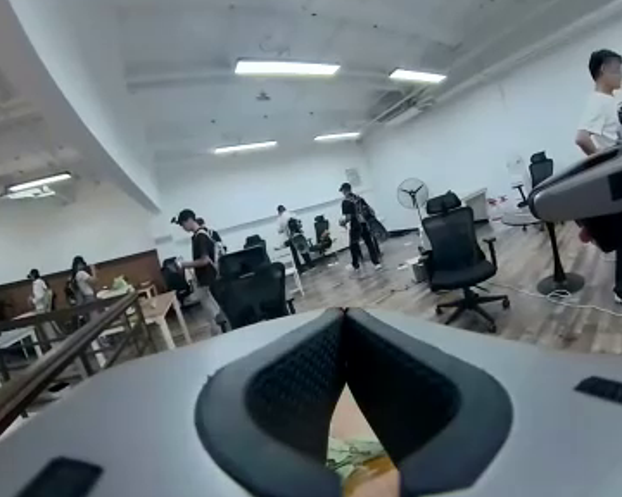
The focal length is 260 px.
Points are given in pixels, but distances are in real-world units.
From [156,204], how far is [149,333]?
104.50 inches

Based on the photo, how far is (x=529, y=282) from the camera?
1991mm

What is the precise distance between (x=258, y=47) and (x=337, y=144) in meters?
3.733

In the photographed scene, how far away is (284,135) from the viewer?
17.031ft

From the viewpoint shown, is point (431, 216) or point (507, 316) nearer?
point (507, 316)

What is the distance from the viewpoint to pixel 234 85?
10.465 feet

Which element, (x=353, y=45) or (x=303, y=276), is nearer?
(x=353, y=45)

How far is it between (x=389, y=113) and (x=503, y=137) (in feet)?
7.968

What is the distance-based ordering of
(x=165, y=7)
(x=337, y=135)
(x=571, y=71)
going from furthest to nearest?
(x=337, y=135), (x=571, y=71), (x=165, y=7)

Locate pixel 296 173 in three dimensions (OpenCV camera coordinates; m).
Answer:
(-0.366, -1.715, 5.856)

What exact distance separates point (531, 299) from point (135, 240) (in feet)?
19.846

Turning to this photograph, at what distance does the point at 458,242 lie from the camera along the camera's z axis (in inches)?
82.56

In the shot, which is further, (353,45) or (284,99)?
(284,99)

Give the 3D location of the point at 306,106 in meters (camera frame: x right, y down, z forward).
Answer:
(-0.141, -2.687, 4.462)

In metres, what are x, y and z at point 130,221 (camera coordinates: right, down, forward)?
(-3.540, -0.360, 4.720)

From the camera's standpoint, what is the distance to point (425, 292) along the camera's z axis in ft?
9.518

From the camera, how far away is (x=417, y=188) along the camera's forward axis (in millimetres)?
5257

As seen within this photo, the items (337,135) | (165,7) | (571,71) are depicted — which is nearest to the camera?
(165,7)

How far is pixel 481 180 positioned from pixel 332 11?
12.483 ft

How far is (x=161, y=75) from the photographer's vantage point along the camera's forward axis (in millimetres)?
2580

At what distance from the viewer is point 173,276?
16.551ft

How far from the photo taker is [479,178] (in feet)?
13.274

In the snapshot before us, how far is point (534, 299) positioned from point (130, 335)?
10.590 ft
